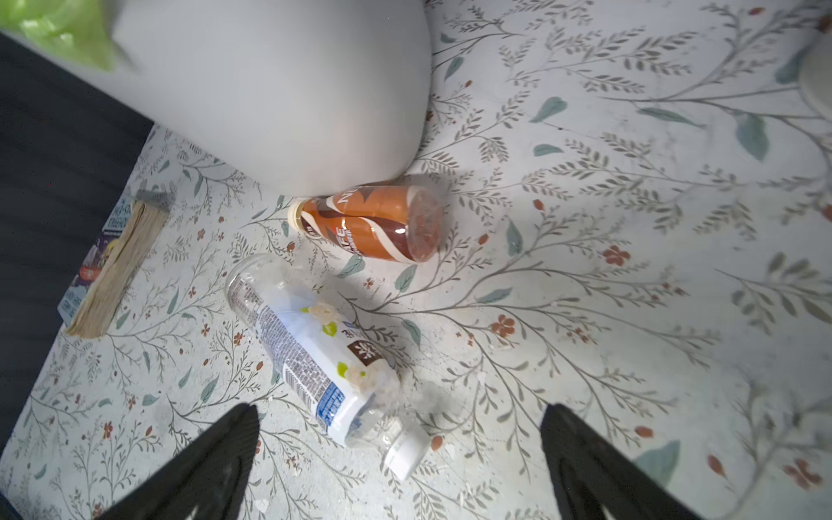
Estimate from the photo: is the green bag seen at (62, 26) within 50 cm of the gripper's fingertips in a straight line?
yes
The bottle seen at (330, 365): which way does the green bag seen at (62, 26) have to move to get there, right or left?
right
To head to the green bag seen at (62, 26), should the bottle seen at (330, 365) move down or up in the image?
up
